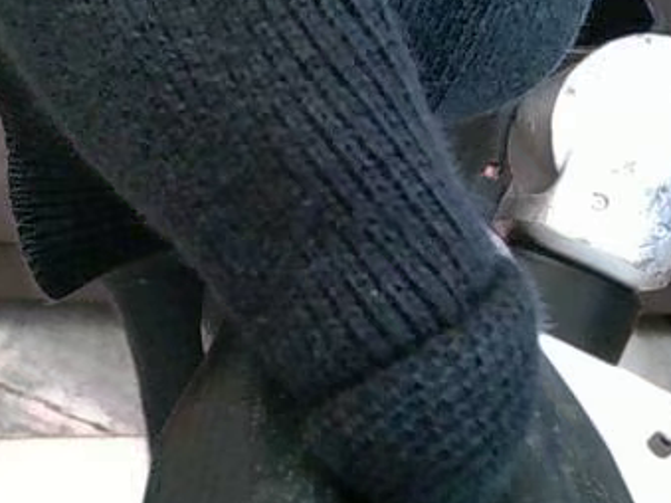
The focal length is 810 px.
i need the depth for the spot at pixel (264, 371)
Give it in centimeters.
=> Somewhere near 6.4 cm.
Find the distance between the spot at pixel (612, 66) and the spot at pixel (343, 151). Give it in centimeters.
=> roughly 20.3 cm
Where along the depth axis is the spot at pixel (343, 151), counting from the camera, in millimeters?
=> 57 mm.
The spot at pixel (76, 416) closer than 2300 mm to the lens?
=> yes
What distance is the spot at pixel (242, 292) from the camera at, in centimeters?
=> Depth: 6.1 cm.
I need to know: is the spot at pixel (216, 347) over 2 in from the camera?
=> yes
